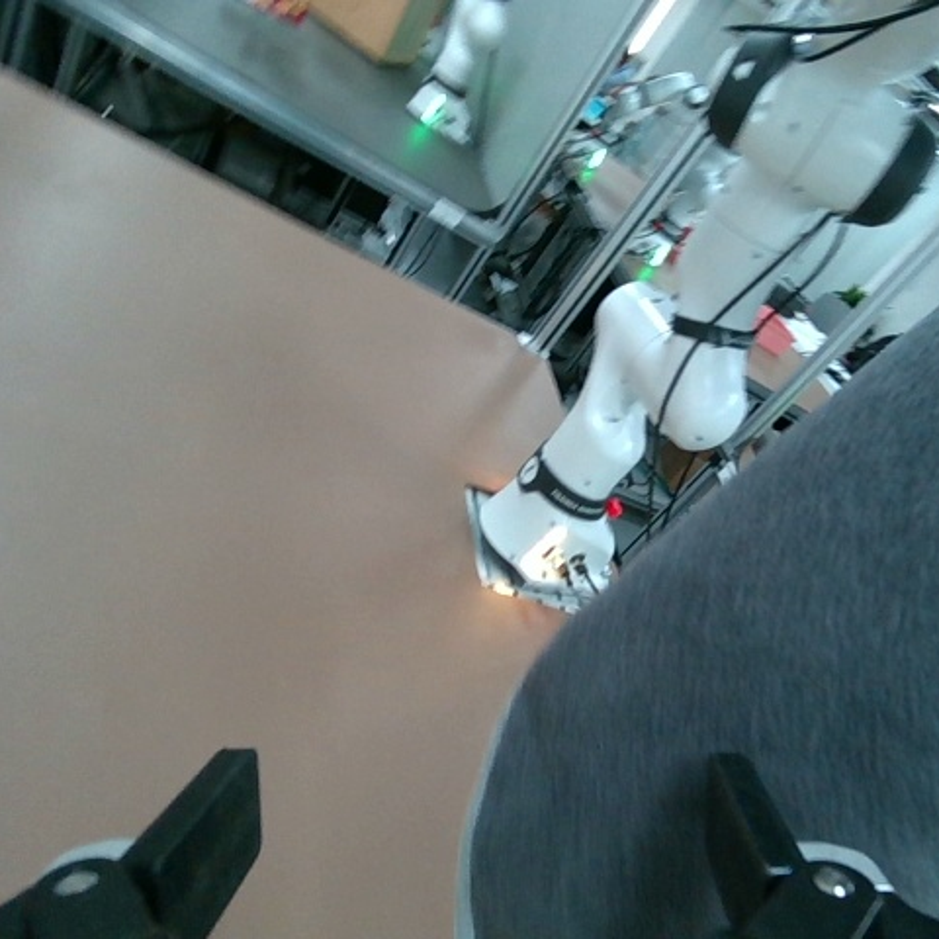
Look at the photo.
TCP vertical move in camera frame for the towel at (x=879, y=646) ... up
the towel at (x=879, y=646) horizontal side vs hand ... right
